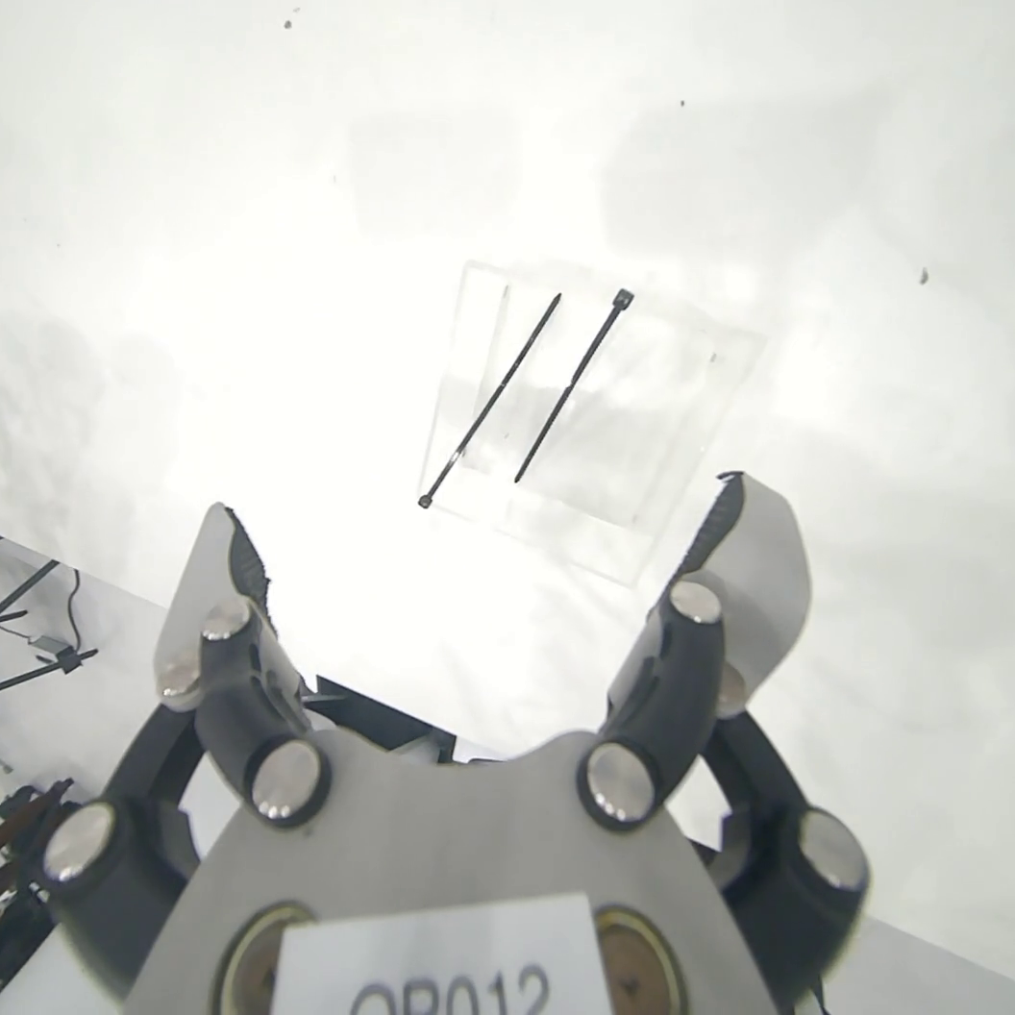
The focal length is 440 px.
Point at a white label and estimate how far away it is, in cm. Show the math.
Pixel: (527, 956)
Edges: (281, 954), (598, 954)
Size in the image = 598 - 281 = 317 px
True size ≈ 3.2 cm
Distance from the camera = focal length * true size / size in the image = 440 * 3.2 / 317 = 4.4 cm
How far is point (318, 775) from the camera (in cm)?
5.5
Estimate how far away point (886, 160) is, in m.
0.13
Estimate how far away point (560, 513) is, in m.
0.21
